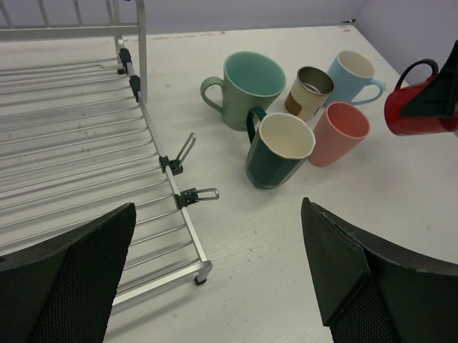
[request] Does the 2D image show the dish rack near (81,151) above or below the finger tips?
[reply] Above.
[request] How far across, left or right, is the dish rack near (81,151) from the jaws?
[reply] 22.5 centimeters left.
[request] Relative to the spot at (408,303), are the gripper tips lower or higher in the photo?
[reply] Higher.
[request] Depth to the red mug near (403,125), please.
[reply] 45.3 centimeters.
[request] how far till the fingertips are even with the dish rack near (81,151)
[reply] 23.3 centimeters.
